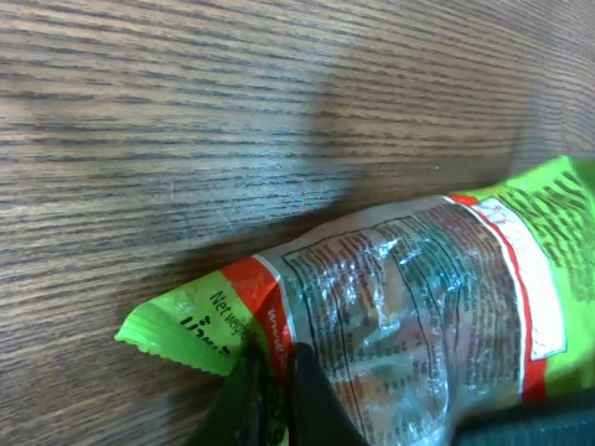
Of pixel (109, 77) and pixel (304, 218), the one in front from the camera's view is pixel (109, 77).
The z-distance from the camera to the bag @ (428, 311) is 10.2 cm.
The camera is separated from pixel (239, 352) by 9.0 cm.
